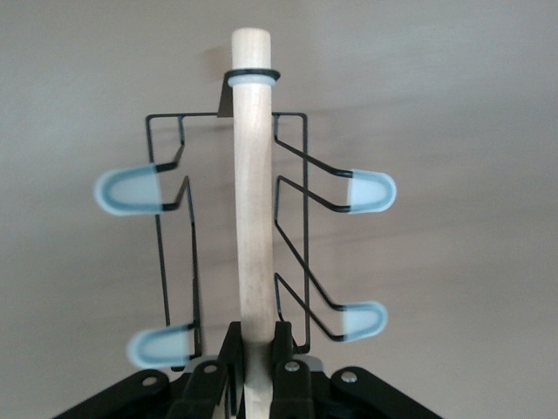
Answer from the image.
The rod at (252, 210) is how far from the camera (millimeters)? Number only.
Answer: 129
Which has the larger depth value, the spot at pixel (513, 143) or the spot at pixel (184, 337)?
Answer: spot at pixel (513, 143)
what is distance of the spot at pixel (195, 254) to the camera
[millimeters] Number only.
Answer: 385
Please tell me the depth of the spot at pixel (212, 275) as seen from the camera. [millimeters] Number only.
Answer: 394
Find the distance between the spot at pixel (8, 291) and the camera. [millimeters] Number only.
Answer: 395
